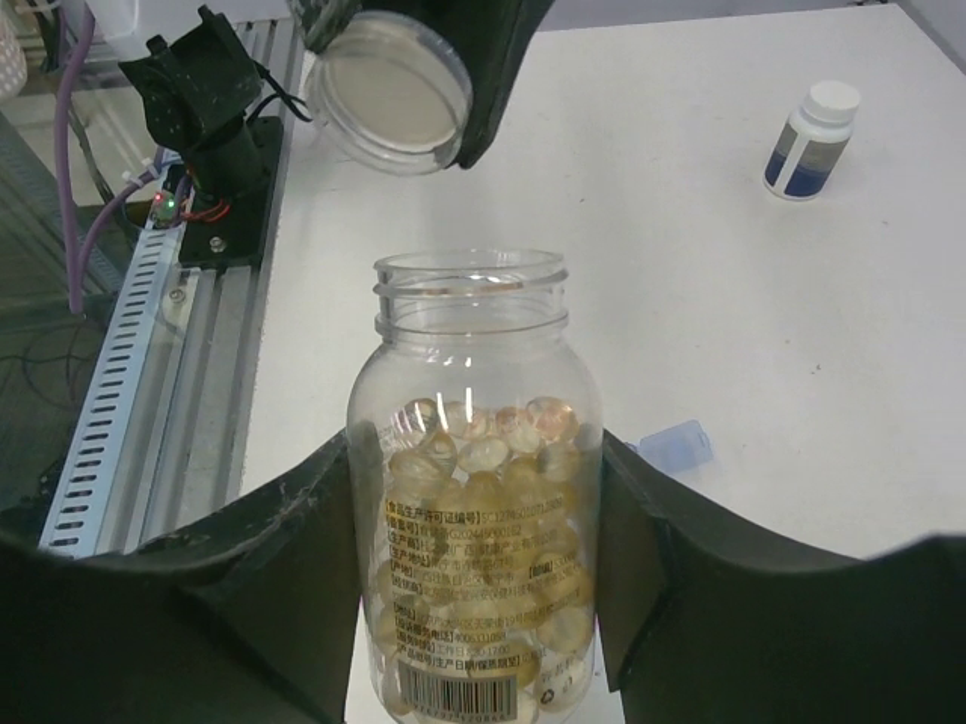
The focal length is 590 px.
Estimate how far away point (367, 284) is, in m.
0.479
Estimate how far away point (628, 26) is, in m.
0.688
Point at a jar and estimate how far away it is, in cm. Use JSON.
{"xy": [474, 429], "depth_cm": 9.7}
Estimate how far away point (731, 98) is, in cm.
60.2
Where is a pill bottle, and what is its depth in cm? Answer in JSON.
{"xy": [820, 127], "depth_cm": 46.6}
